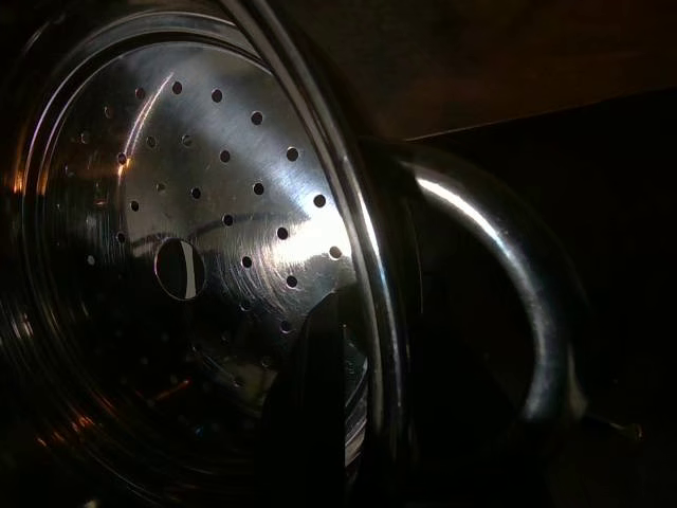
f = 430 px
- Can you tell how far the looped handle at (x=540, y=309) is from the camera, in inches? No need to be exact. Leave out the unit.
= 3
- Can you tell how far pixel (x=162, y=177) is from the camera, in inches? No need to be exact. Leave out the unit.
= 6
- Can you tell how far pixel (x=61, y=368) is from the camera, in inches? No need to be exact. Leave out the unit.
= 8
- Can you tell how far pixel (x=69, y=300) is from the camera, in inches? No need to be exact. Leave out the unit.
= 8
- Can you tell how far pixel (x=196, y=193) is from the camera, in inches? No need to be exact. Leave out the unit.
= 6
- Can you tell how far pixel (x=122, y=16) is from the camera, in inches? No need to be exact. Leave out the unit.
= 6
